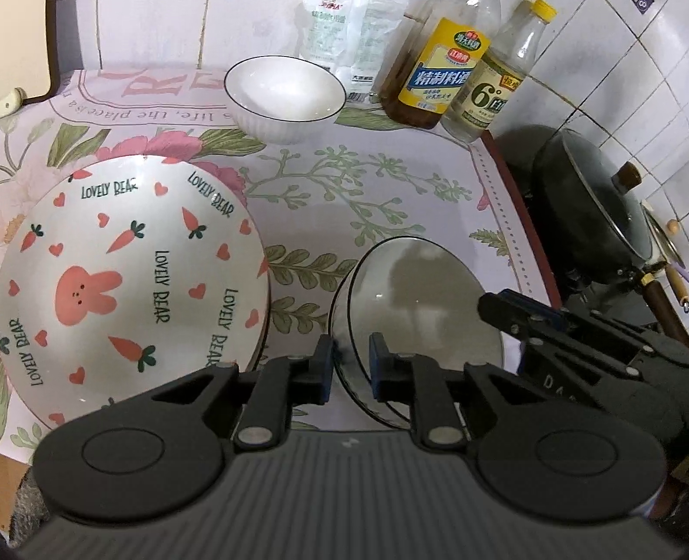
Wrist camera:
From where the picture was taken, the spot at pixel (x=159, y=243) is about 200 millimetres away.
The distance from the camera to the spot at pixel (x=217, y=225) is 209 millimetres.
Of the spot at pixel (x=434, y=98) and the spot at pixel (x=367, y=18), the shallower in depth is the spot at pixel (x=367, y=18).
